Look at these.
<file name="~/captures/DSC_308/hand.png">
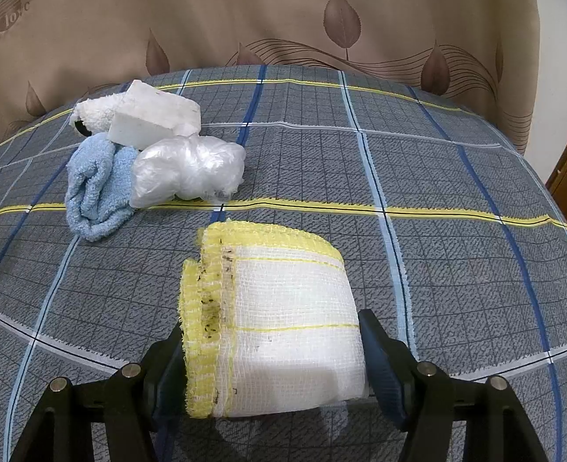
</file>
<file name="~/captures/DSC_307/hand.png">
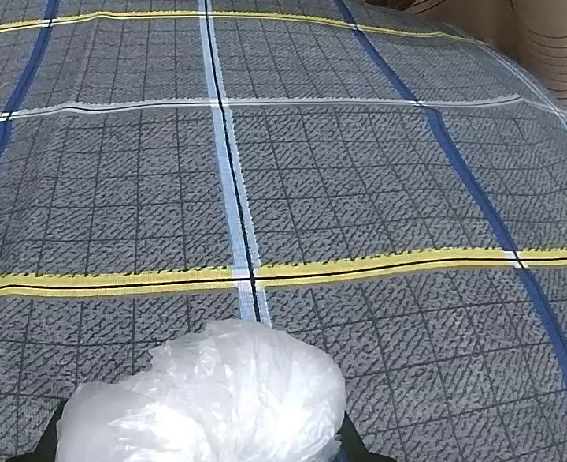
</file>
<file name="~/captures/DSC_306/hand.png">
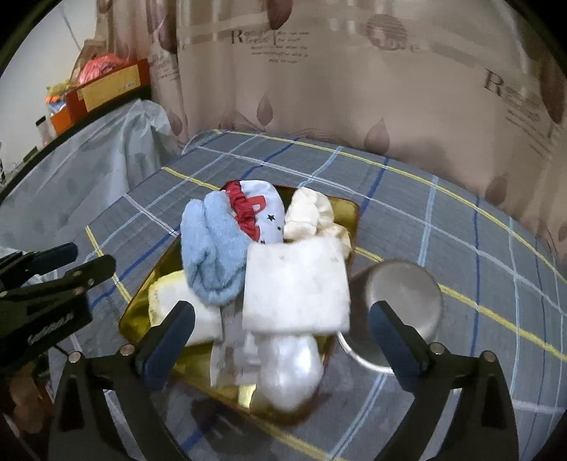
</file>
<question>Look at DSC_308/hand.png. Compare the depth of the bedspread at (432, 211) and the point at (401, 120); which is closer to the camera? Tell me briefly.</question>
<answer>Looks like the bedspread at (432, 211).</answer>
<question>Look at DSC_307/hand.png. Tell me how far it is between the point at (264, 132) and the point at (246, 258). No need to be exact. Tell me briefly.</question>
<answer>I'd say 0.07 m.</answer>
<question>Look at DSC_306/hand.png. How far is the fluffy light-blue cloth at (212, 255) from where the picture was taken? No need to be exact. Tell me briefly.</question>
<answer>The fluffy light-blue cloth at (212, 255) sits about 0.15 m away.</answer>
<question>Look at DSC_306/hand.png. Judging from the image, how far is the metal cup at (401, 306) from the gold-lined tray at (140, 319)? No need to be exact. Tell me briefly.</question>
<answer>That's roughly 0.24 m.</answer>
